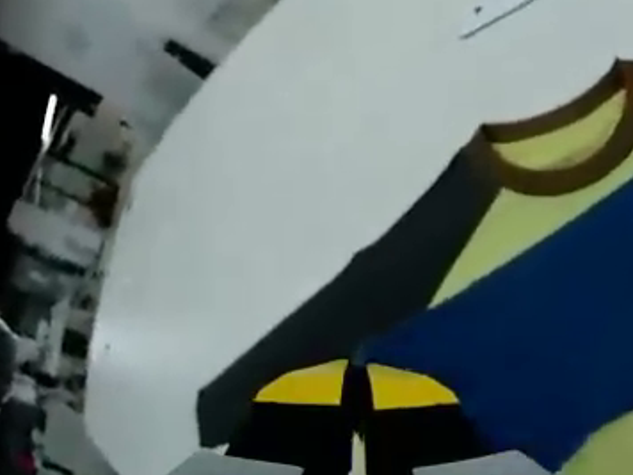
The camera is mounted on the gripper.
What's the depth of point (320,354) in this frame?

0.326 m, roughly.

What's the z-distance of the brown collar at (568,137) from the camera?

About 0.204 m.

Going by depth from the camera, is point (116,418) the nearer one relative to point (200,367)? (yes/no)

no

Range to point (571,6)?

I'd estimate 0.220 m.

